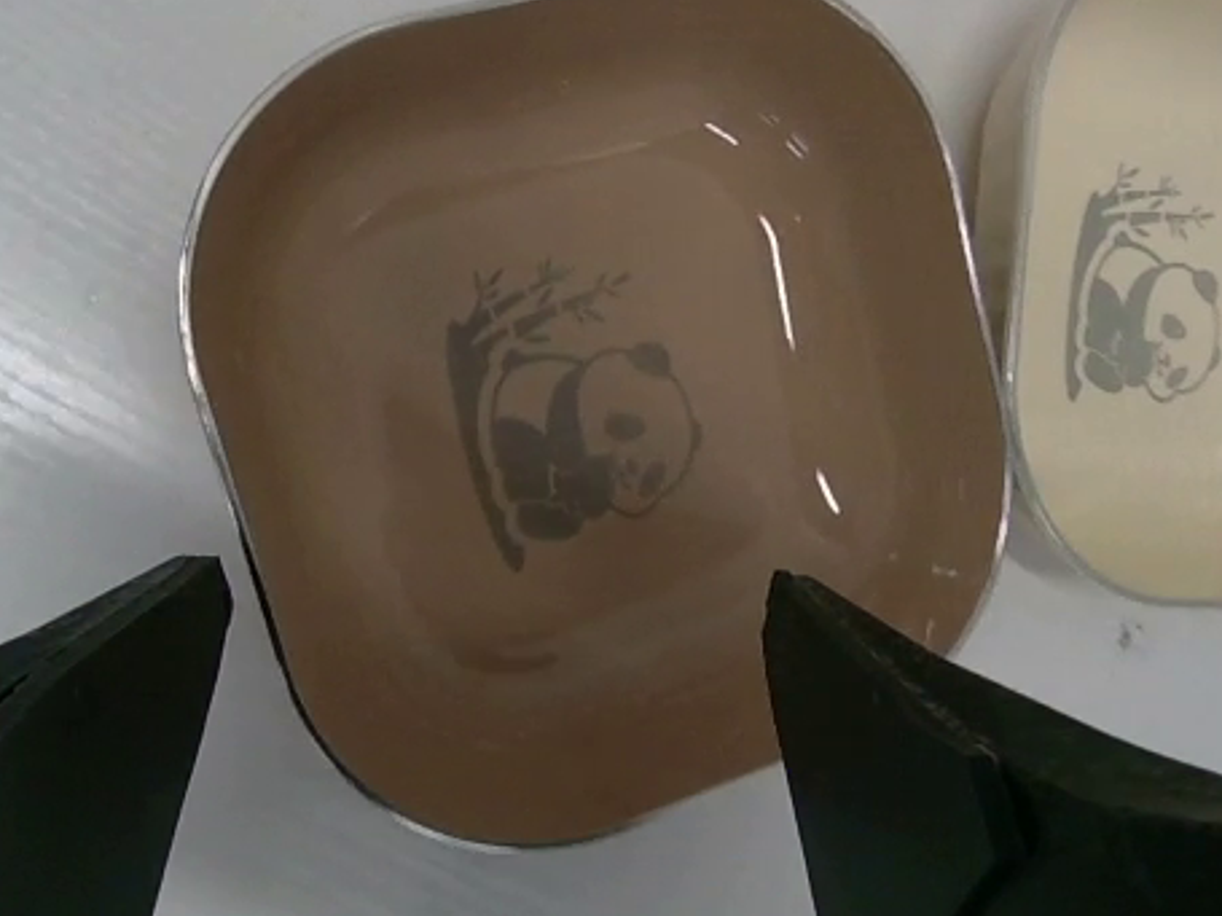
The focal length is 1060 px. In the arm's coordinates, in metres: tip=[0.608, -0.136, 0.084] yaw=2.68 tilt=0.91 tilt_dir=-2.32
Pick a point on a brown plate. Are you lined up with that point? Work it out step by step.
Brown plate: pixel (586, 321)
Where the gripper would land if it went straight down: (394, 555)
Offset right in the image ≈ 0.039 m
Offset up in the image ≈ 0.046 m
Image right, in the arm's axes = (cos(yaw), sin(yaw)) = (cos(2.68), sin(2.68)) = (-0.895, 0.445)
Image up, in the arm's axes = (-sin(yaw), cos(yaw)) = (-0.445, -0.895)
Move = offset right * image right + offset up * image up = 0.039 * (-0.895, 0.445) + 0.046 * (-0.445, -0.895) = (-0.055, -0.024) m
Target = tip + move = (0.608, -0.136) + (-0.055, -0.024) = (0.553, -0.160) m
Length of the move = sqrt((-0.055)^2 + (-0.024)^2) = 0.060 m
Lined up (within 0.02 m)? 0.060 >= 0.02, so no
